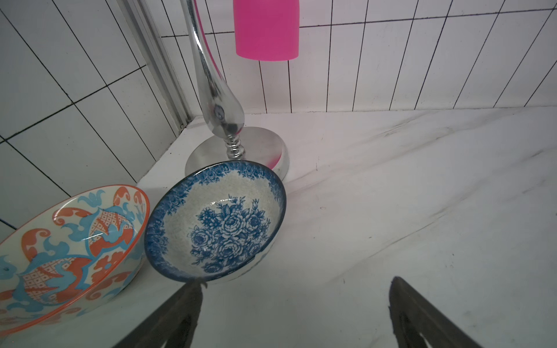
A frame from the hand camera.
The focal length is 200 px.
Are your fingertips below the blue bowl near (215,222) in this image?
yes

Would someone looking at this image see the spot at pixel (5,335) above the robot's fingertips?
no

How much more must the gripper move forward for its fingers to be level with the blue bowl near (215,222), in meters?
about 0.10 m

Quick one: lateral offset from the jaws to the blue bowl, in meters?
left 0.07 m

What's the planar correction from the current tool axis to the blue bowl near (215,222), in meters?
left 0.07 m, down 0.05 m

